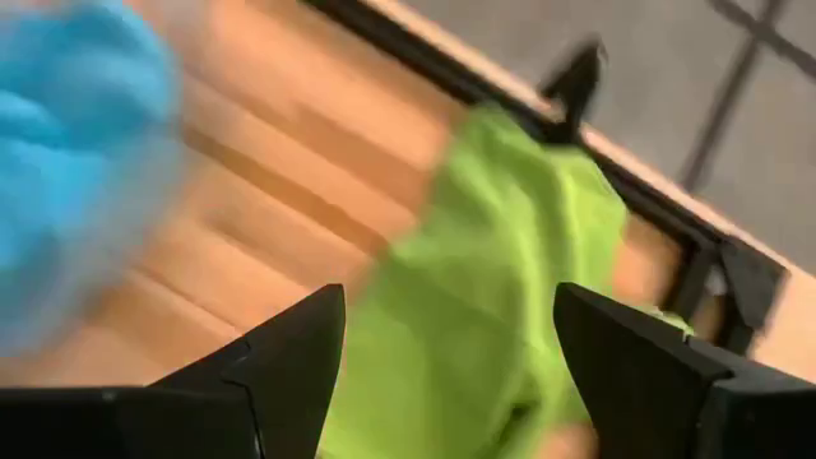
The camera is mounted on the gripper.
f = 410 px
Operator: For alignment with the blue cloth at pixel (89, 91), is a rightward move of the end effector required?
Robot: No
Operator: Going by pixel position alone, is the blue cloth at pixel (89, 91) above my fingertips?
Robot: Yes
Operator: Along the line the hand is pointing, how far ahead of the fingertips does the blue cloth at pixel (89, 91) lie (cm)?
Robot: 15.5
